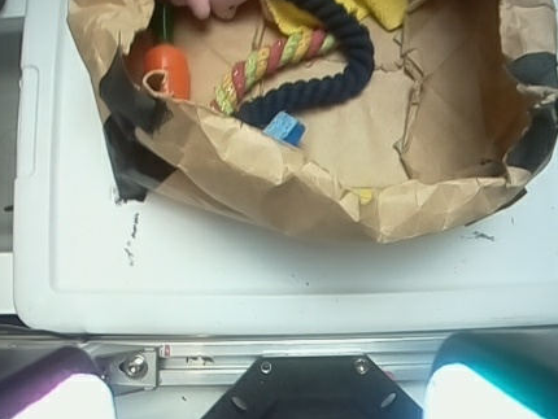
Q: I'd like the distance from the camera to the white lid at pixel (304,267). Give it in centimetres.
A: 29.1
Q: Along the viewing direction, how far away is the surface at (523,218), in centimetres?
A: 30.5
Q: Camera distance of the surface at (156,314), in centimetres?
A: 28.1
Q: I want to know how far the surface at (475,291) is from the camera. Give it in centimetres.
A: 29.6
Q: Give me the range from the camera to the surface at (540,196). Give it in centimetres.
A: 30.7
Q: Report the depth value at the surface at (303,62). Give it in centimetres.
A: 30.5
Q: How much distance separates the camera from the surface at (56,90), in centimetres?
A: 29.4
